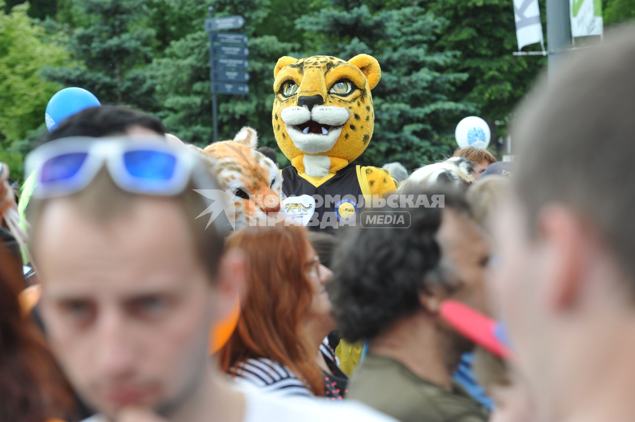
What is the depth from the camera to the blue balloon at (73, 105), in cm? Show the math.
Edge pixels: (45, 123), (96, 96)
Actual span across the line of sight ≈ 34.3 cm
Span in pixels = √((96 - 45)² + (123 - 96)²) = 58 px
Focal length ≈ 670 px
Depth = focal length × actual span / span in pixels = 670 × 34.3 / 58 = 396.2 cm
